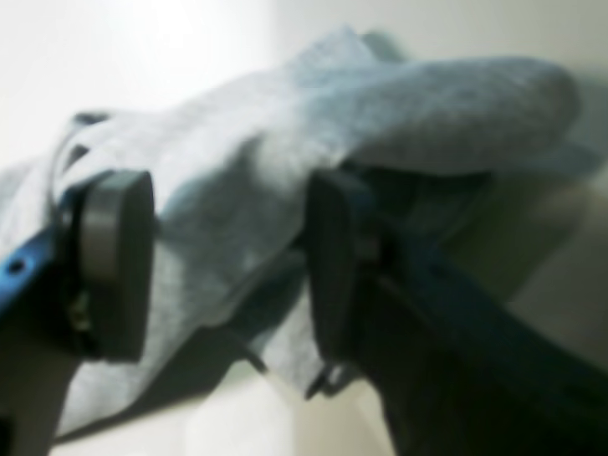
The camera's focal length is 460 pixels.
How far does the camera sit from pixel 213,64? Use centimetres.
22.5 cm.
Which is closer to the camera if you compare pixel 125,25 and pixel 282,364?
Pixel 282,364.
Which one is less deep in the scene, pixel 542,193 or pixel 410,186?
Pixel 410,186.
Compute the norm of the vector from pixel 282,364 to pixel 118,238. Use centimetres.
9.5 cm.
From pixel 410,186, how far is pixel 604,205? Use centimetres.
6.6 cm.
What's the distance to pixel 604,205 from the camera position? Use centimetres.
16.5 cm.
How far is pixel 213,64 away from pixel 542,193? Use centimetres.
15.3 cm.
Give the depth of pixel 118,238 relative to the camera. Use centimetres.
8.1 cm.
